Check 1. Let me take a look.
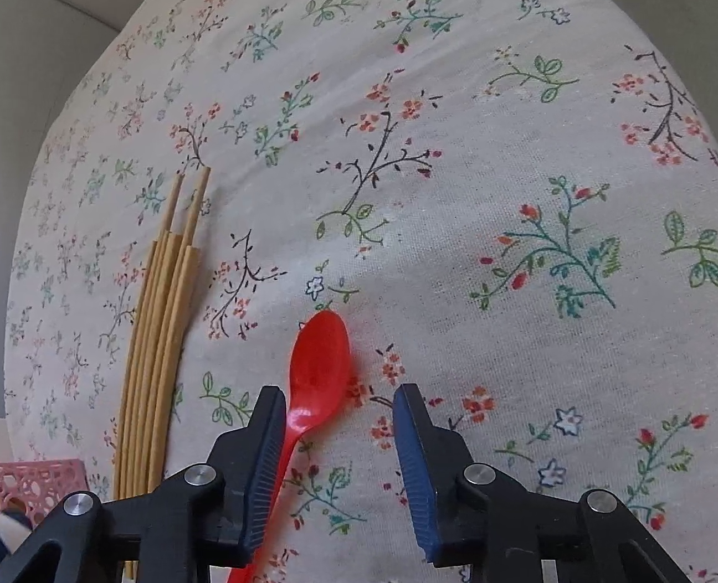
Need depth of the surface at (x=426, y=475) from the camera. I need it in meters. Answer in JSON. {"value_m": 0.069}
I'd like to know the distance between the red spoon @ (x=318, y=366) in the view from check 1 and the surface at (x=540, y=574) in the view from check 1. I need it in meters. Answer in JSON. {"value_m": 0.111}
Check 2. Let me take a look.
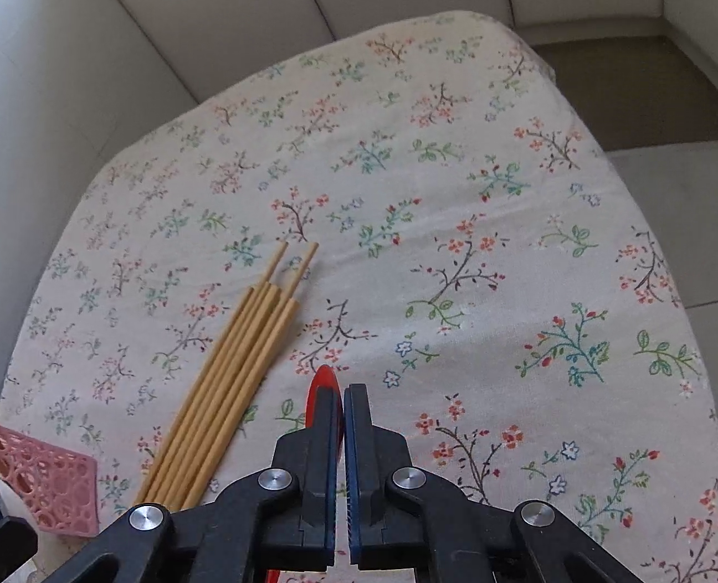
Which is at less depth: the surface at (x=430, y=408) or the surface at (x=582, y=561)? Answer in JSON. {"value": "surface at (x=582, y=561)"}
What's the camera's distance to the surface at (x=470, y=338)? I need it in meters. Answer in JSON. {"value_m": 0.209}
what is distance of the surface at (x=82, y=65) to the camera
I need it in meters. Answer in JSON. {"value_m": 0.563}
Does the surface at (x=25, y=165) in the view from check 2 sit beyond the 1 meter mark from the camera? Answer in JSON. {"value": false}
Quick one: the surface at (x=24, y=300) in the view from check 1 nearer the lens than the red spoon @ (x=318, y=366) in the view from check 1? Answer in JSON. {"value": false}
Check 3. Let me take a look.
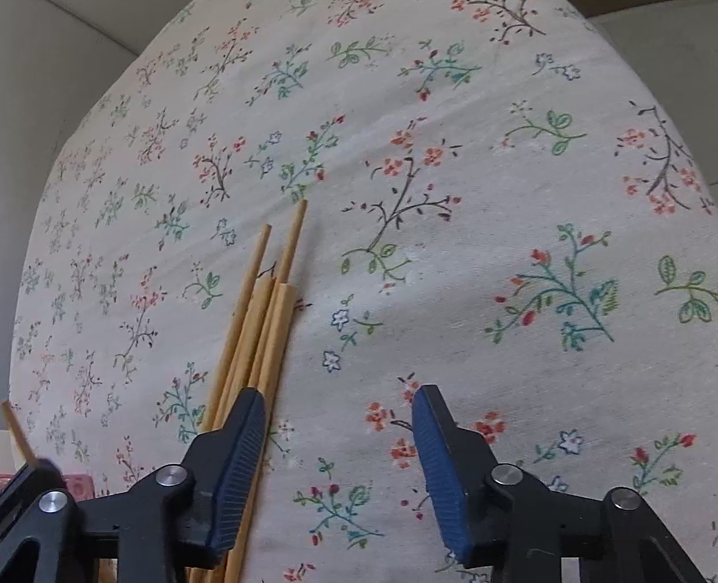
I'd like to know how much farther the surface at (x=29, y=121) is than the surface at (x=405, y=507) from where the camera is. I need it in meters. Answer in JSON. {"value_m": 0.357}
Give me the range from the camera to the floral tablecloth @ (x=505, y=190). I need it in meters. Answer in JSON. {"value_m": 0.151}
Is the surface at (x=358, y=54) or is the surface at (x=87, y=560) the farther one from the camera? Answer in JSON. {"value": "surface at (x=358, y=54)"}
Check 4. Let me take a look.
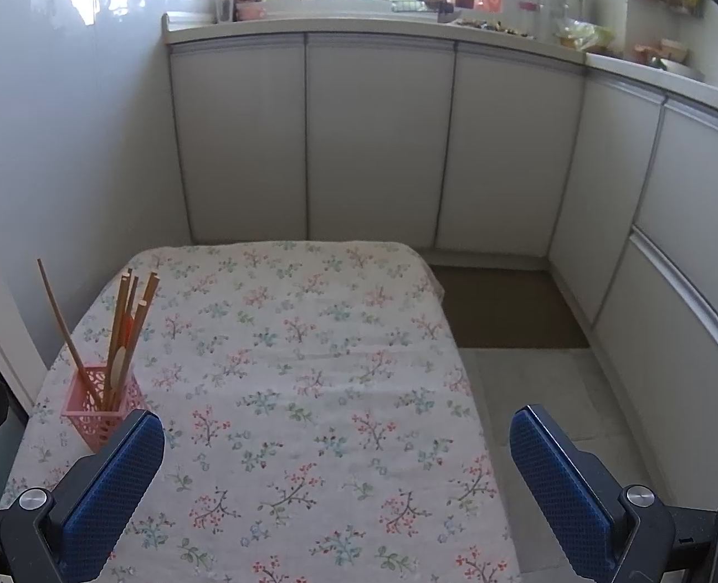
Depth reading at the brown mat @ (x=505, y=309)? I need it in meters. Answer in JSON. {"value_m": 1.174}
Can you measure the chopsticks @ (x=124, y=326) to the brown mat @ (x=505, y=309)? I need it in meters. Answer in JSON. {"value_m": 1.055}
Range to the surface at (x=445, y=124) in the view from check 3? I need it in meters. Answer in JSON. {"value_m": 0.171}
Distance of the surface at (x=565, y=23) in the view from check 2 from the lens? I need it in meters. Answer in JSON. {"value_m": 0.687}
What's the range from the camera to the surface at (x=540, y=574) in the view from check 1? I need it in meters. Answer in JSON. {"value_m": 0.043}
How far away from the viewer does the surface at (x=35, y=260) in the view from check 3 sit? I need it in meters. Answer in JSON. {"value_m": 0.384}
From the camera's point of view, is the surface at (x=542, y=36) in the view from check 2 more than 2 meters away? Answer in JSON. {"value": false}
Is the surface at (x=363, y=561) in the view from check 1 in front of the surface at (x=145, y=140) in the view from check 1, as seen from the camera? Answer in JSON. {"value": true}
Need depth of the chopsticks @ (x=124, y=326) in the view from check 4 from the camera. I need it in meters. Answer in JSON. {"value_m": 0.350}
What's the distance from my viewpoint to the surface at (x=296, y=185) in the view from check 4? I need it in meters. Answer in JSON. {"value_m": 1.155}
